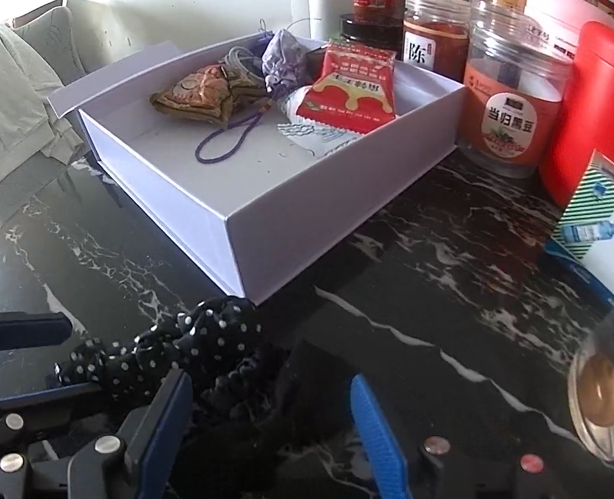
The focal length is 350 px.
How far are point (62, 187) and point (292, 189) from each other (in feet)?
0.803

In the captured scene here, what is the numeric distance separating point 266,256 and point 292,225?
0.060 ft

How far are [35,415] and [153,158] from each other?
0.226 meters

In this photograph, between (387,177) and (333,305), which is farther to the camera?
(387,177)

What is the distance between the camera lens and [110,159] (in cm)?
22.8

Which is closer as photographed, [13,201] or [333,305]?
[333,305]

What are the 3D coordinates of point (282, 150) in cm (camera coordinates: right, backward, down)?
(-1.8, -25.6, -7.6)

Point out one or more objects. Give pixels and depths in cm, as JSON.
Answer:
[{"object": "brown sachet", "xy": [200, 96], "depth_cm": 26.1}, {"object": "purple pouch", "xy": [284, 59], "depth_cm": 26.9}, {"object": "red snack packet", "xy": [349, 93], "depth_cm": 20.9}, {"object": "box stand jars", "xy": [514, 96], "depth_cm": 19.9}]

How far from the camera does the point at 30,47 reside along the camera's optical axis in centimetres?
55.7

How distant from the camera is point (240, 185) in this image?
0.229m

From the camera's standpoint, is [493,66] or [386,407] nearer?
[386,407]

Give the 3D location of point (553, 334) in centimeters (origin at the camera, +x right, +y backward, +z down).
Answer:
(14.3, -15.6, 4.3)

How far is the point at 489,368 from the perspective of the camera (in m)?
0.145

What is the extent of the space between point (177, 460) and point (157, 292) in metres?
0.093

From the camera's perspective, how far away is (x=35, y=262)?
0.194m

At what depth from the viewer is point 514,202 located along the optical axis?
0.228m

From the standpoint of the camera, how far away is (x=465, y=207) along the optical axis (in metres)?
0.221

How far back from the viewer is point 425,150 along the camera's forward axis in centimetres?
22.5
